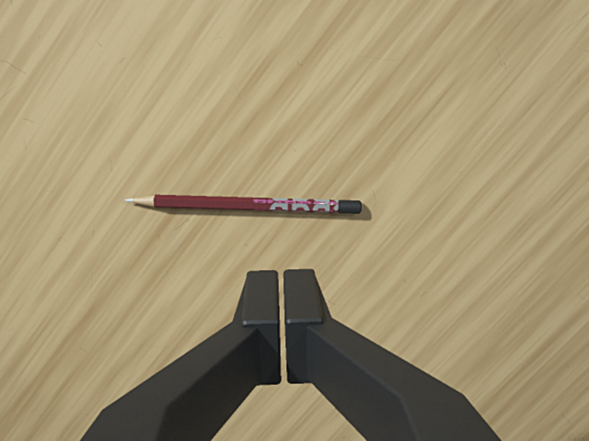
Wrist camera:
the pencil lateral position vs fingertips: 15 mm left.
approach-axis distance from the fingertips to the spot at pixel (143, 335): 152 mm.
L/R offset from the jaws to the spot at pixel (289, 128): 7 mm right.
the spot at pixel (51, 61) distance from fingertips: 218 mm.
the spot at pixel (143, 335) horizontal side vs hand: Left.
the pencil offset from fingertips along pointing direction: 154 mm.
